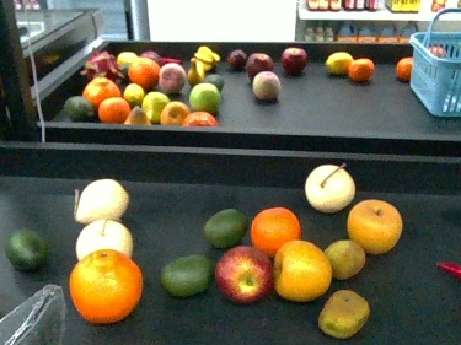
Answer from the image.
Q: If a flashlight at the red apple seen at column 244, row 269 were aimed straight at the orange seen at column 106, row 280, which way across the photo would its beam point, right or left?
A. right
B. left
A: B.
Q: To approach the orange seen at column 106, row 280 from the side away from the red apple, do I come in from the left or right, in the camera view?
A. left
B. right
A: A.
